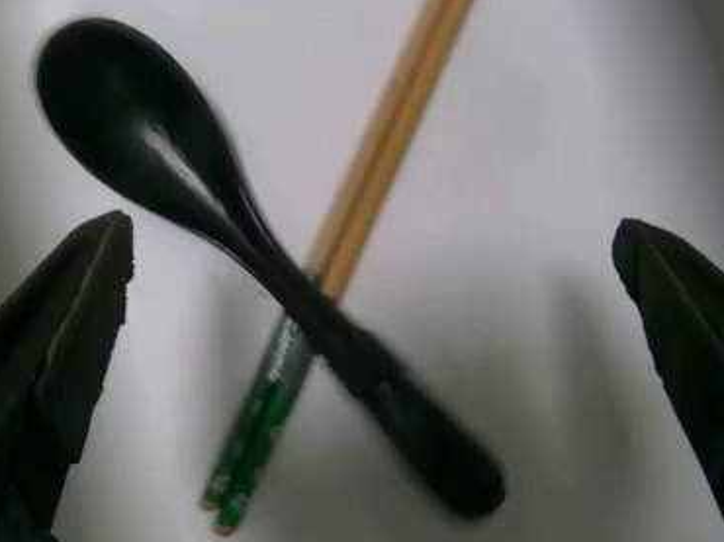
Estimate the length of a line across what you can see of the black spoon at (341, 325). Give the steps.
Real size ≈ 18.0 cm
Endpoints: (52, 35), (504, 488)
Size in the image = sqrt((504 - 52)^2 + (488 - 35)^2) = 640 px
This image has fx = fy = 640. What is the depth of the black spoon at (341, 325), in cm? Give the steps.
Distance = focal length * real size / size in the image = 640 * 18.0 / 640 = 18.0 cm
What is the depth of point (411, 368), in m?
0.191
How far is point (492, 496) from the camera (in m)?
0.182
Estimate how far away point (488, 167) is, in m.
0.198
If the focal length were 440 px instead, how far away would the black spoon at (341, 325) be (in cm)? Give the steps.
Distance = focal length * real size / size in the image = 440 * 18.0 / 640 = 12.4 cm
